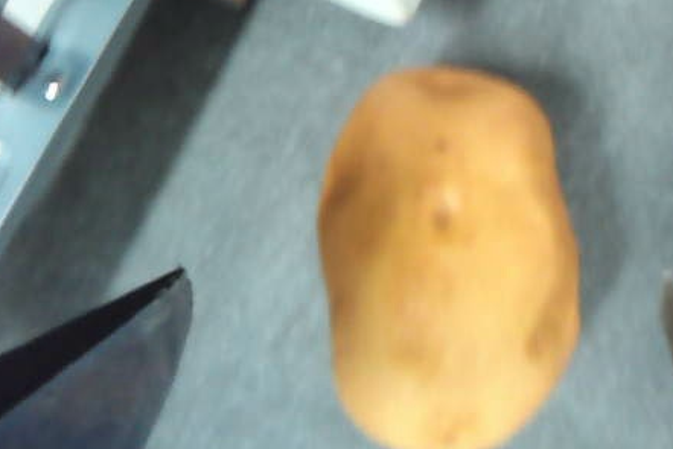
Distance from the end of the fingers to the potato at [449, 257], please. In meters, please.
0.012
